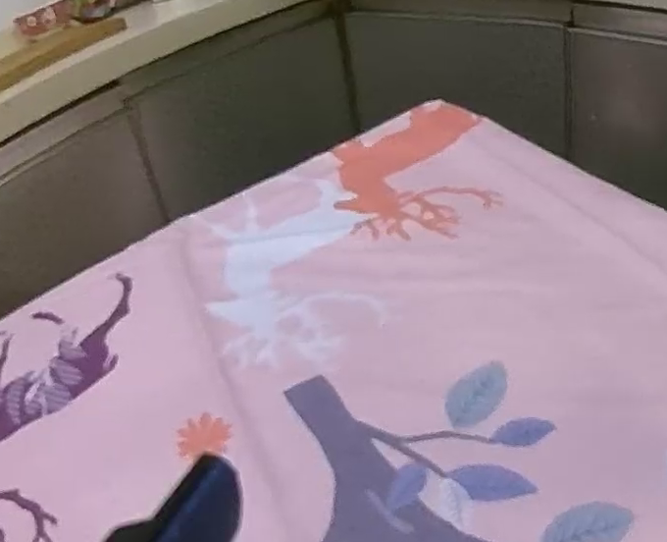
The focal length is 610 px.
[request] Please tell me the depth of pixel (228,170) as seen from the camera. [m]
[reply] 0.842 m from the camera.
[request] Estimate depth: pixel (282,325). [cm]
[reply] 36.1 cm.
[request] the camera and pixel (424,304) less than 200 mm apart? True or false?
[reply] False
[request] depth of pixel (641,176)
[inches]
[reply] About 26.2 in from the camera.
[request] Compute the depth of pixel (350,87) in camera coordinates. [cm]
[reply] Around 95.4 cm.
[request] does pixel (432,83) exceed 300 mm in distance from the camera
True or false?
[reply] True
